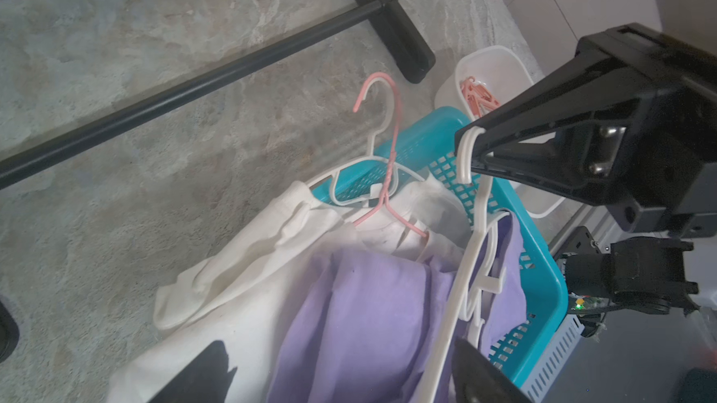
1. Say the cream garment at x=245, y=317 is blown leftward. Does it drift toward the middle or the edge of the image?
the edge
2. Would shoving the teal basket at x=544, y=307 leftward bring it closer to the middle of the picture?
yes
